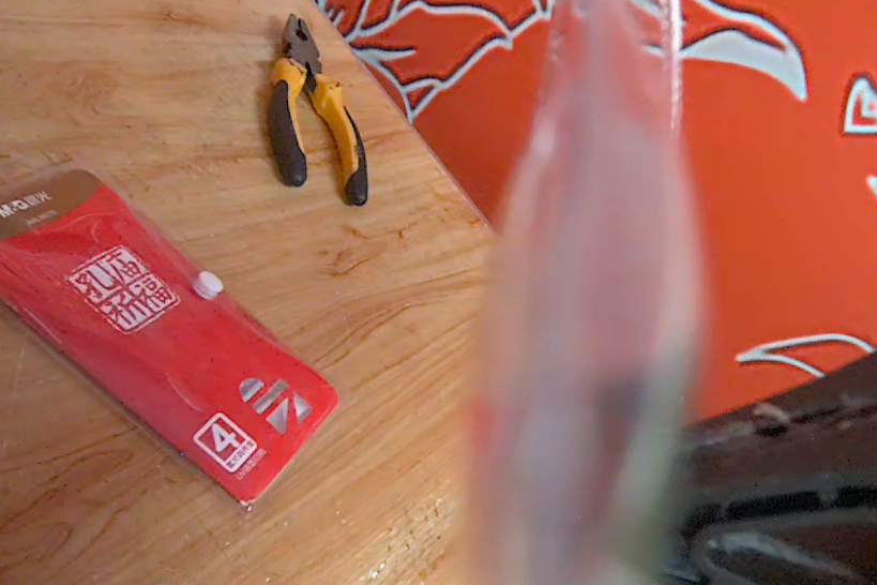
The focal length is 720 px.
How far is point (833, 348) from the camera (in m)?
0.571
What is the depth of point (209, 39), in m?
0.478
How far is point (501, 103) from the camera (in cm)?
63.4
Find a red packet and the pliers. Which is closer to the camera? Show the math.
Red packet: at (62, 252), depth: about 31.6 cm
Pliers: at (298, 69), depth: about 49.1 cm
Compare the depths: 31.6 < 49.1
Answer: red packet
